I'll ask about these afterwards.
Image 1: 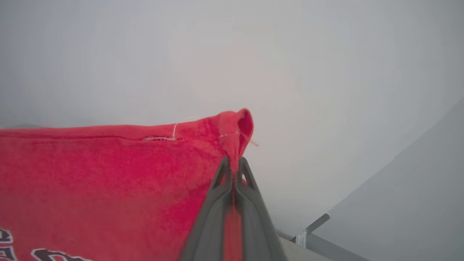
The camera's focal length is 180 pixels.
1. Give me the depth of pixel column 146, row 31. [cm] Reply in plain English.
34.6 cm from the camera.
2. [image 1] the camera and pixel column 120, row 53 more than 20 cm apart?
Yes.
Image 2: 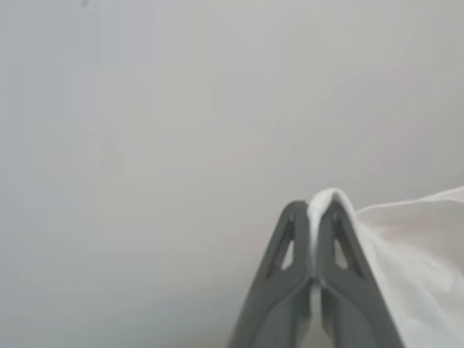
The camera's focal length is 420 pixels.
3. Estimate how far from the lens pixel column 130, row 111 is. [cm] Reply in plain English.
That's 46.0 cm.
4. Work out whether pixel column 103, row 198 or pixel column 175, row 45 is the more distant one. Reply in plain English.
Pixel column 103, row 198 is farther.
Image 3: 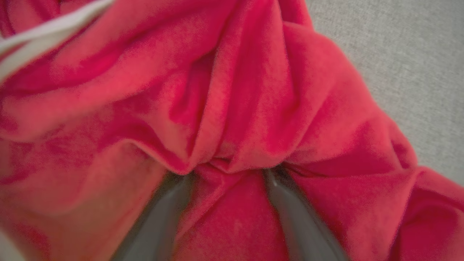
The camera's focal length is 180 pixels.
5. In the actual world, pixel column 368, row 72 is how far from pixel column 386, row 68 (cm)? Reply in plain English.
roughly 1.2 cm
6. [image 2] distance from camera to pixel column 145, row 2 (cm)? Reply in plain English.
40.2 cm.
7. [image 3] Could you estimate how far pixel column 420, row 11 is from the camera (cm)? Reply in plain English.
It's 9.6 cm away.
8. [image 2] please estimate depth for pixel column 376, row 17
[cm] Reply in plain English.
Pixel column 376, row 17 sits about 41.6 cm away.
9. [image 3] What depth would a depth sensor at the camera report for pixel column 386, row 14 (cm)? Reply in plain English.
9.4 cm from the camera.
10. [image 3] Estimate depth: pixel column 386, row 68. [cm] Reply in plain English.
Maybe 9.3 cm.
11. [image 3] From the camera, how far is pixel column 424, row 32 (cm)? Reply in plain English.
Approximately 9.6 cm.
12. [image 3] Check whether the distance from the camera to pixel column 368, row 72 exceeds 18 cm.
No.
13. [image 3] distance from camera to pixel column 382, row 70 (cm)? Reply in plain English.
About 9.2 cm from the camera.
